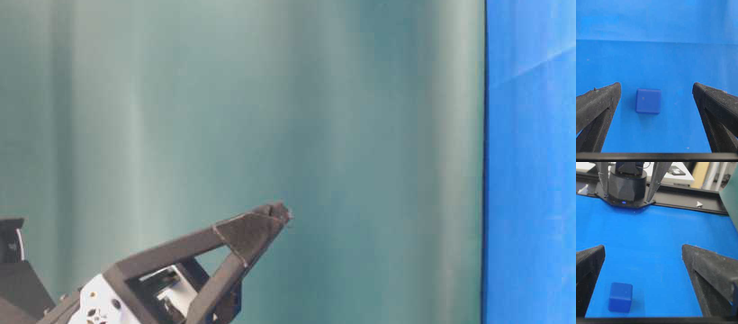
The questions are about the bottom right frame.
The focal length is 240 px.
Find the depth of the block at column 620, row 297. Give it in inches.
About 16.1 inches

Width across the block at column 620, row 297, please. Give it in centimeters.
About 3.8 centimeters

